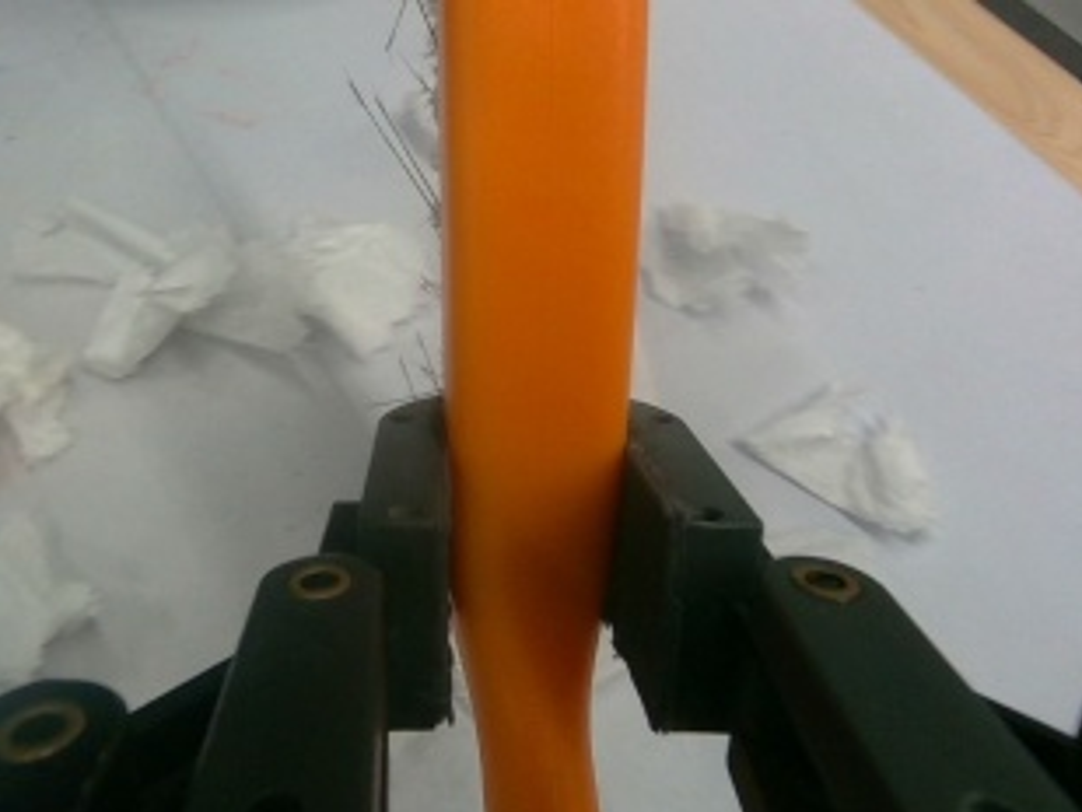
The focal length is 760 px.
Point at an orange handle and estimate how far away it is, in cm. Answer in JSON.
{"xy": [544, 57], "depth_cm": 7.7}
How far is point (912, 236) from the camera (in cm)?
28.2
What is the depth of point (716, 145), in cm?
29.2
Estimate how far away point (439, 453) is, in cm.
9.3
